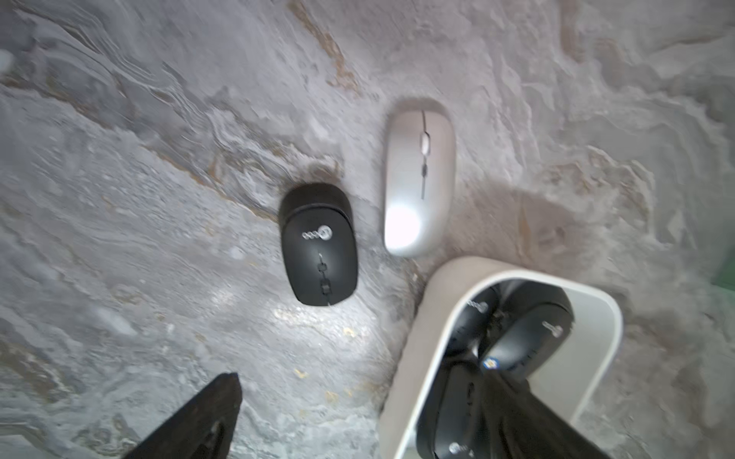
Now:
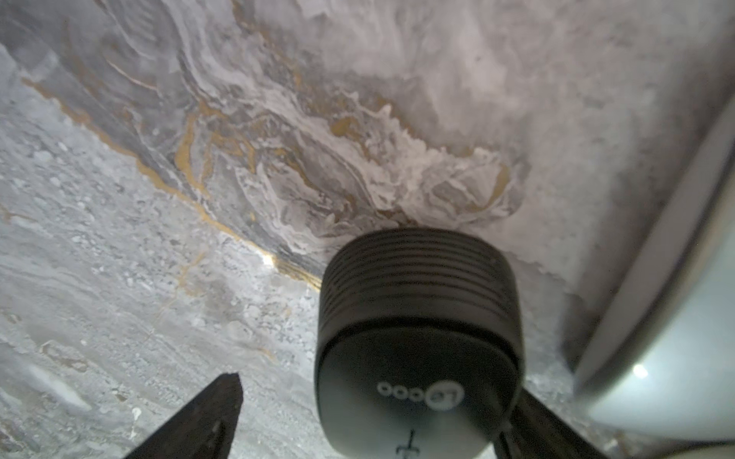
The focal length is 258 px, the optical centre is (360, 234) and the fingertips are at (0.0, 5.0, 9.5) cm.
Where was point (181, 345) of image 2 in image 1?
[204, 269]
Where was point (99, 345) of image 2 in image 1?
[152, 280]
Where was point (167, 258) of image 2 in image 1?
[200, 218]
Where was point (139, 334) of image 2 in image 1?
[179, 266]
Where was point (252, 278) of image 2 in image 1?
[243, 221]
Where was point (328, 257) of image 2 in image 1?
[277, 206]
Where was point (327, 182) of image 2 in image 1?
[274, 173]
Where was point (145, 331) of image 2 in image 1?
[183, 263]
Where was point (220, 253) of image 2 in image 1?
[227, 210]
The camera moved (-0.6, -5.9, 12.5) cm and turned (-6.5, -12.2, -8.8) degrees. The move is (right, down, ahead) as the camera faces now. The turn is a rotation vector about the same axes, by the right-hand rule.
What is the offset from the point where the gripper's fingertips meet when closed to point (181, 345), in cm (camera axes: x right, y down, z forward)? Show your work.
Match in image 1: (204, 269)
Lens distortion: small
Without the rotation = (204, 269) rotated by (6.5, 12.2, 8.8) degrees = (271, 220)
Parallax in y = 220 - 345 = -125 px
Pixels from centre = 220 - 234 = -14 px
Depth = (focal length * move down - pixels from centre * move ahead) / parallax = (258 * (-5.9) - (-14) * 12.5) / (-125) = (-1522.2 - (-175)) / (-125) = -1347.2 / (-125) = 10.8 cm
Right of the camera ~ -7.6 cm
Down from the camera ~ 4.3 cm
From the fingertips = (right, down, depth) - fingertips = (-7.6, 4.3, 10.8) - (0.0, 5.0, 9.5) = (-7.6, -0.7, 1.3) cm
Between the fingers? no
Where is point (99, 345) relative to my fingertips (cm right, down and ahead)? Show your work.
Match in image 1: (152, 280)
Lens distortion: small
Without the rotation = (152, 280) rotated by (6.5, 12.2, 8.8) degrees = (230, 222)
Parallax in x = 230 - 99 = 131 px
Pixels from centre = 230 - 360 = -130 px
Depth = (focal length * move right - pixels from centre * move ahead) / parallax = (258 * (-0.6) - (-130) * 12.5) / 131 = (-154.8 - (-1625)) / 131 = 1470.2 / 131 = 11.2 cm
Right of the camera ~ -11.4 cm
Down from the camera ~ 4.5 cm
From the fingertips = (right, down, depth) - fingertips = (-11.4, 4.5, 11.2) - (0.0, 5.0, 9.5) = (-11.4, -0.5, 1.7) cm
Between the fingers? no
